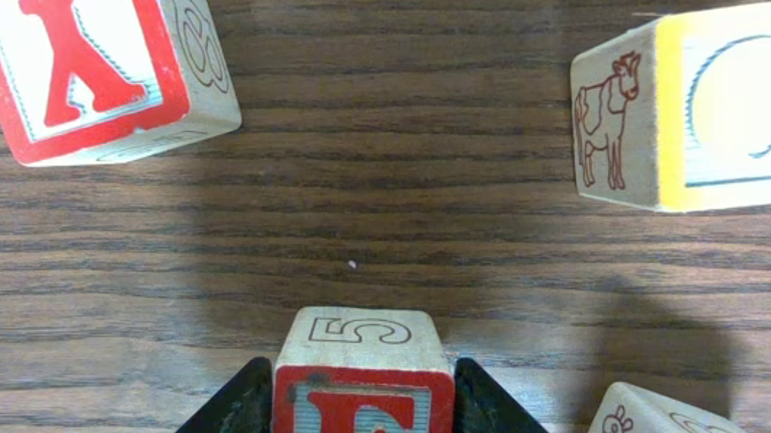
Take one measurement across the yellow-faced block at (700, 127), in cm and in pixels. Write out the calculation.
Actual span ≈ 2.9 cm
Edges: (689, 12), (708, 209)
Span in pixels = √((708 - 689)² + (209 - 12)²) = 198 px
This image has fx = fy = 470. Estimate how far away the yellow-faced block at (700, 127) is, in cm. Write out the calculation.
Distance from the camera = focal length · actual span / span in pixels = 470 · 2.9 / 198 = 6.9 cm
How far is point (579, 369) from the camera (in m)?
0.107
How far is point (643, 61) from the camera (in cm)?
7.2
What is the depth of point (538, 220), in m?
0.102
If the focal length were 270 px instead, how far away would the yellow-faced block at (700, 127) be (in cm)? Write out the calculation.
Distance from the camera = focal length · actual span / span in pixels = 270 · 2.9 / 198 = 4.0 cm
